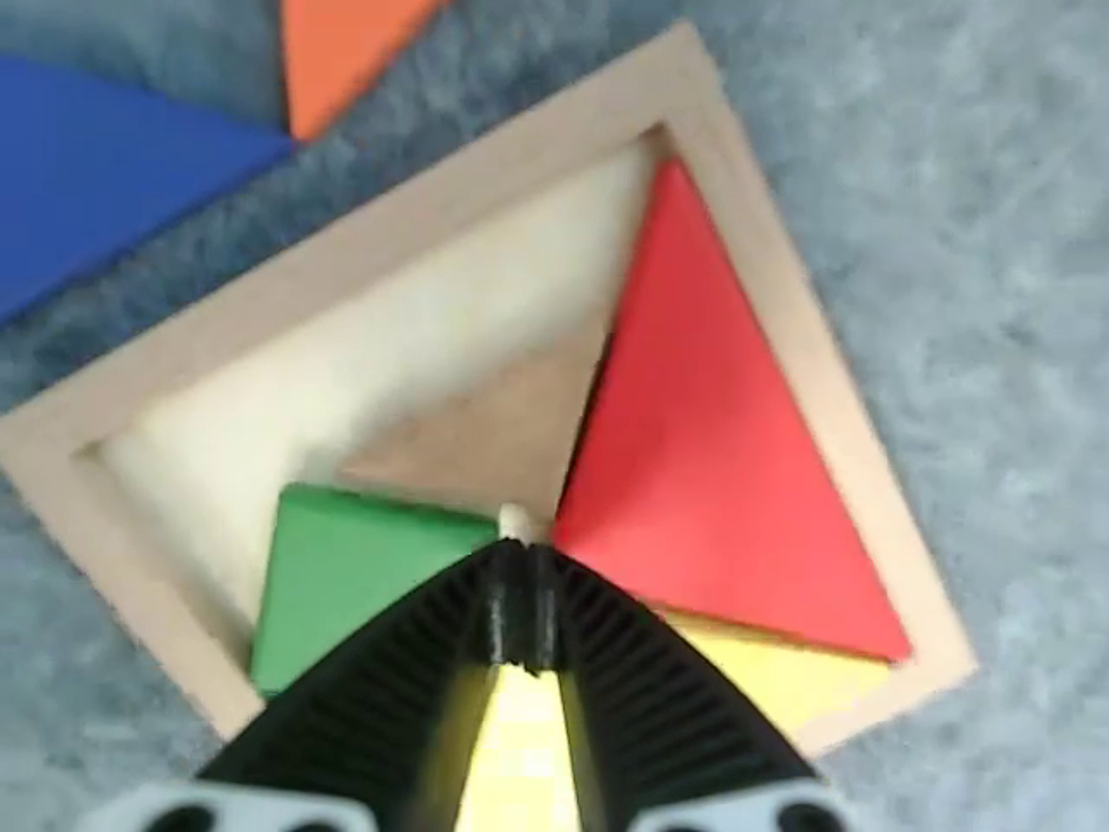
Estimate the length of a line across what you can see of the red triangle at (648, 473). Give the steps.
Physical size ≈ 4.2 cm
Edge pixels: (558, 517), (795, 405)
Size in the image = √((795 − 558)² + (517 − 405)²) = 262 px
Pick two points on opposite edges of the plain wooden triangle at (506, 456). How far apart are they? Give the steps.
Physical size ≈ 2.4 cm
Edge pixels: (470, 390), (542, 521)
Size in the image = √((542 − 470)² + (521 − 390)²) = 149 px
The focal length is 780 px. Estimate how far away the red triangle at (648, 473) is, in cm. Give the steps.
Depth = focal length × physical size / size in the image = 780 × 4.2 / 262 = 12.5 cm
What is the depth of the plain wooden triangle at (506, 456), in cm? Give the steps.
Depth = focal length × physical size / size in the image = 780 × 2.4 / 149 = 12.6 cm
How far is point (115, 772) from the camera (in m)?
0.14
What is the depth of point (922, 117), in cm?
12.5
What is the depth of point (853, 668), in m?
0.14
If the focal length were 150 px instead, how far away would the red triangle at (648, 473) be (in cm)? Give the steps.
Depth = focal length × physical size / size in the image = 150 × 4.2 / 262 = 2.4 cm
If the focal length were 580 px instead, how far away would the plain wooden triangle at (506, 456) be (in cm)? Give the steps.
Depth = focal length × physical size / size in the image = 580 × 2.4 / 149 = 9.3 cm
